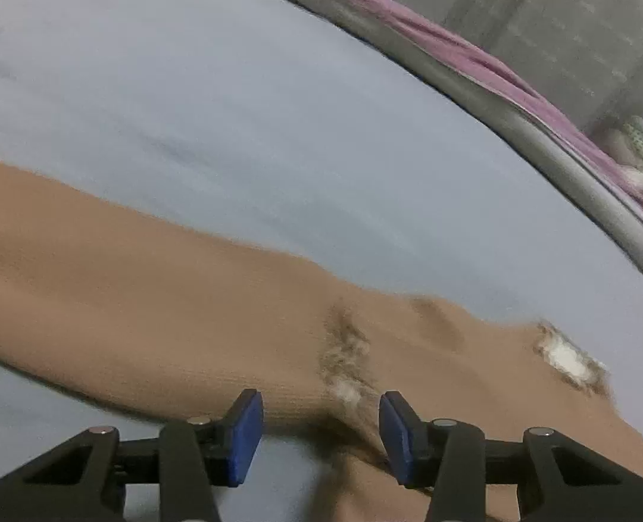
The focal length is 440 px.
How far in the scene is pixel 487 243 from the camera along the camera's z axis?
0.449m

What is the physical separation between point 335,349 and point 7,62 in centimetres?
36.8

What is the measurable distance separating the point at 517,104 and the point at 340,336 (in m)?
0.784

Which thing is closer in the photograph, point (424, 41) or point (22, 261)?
point (22, 261)

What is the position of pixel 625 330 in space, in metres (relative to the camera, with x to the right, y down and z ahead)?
(0.427, 0.089, 0.510)

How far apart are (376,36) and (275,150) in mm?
636

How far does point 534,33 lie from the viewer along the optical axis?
70.11 inches

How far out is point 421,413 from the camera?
0.736 feet

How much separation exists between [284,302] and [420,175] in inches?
11.93

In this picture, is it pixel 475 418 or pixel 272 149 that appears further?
pixel 272 149

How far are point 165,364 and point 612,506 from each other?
168mm

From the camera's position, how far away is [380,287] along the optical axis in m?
0.304

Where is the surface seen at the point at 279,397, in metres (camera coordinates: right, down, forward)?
(-0.018, 0.059, 0.185)

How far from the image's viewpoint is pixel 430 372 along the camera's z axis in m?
0.250

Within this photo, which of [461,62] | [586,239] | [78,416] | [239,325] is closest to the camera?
[78,416]

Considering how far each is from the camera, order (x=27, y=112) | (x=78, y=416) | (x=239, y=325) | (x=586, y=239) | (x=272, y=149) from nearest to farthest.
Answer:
(x=78, y=416) < (x=239, y=325) < (x=27, y=112) < (x=272, y=149) < (x=586, y=239)

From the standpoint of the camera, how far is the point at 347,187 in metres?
0.383

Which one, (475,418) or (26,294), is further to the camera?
(475,418)

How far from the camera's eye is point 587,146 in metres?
0.848

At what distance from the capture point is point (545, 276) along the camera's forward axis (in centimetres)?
47.3

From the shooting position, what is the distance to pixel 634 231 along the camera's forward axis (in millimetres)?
774

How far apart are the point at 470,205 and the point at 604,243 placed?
1.532ft

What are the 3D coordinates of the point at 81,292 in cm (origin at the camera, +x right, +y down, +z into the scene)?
(-11.3, 1.3, 18.6)
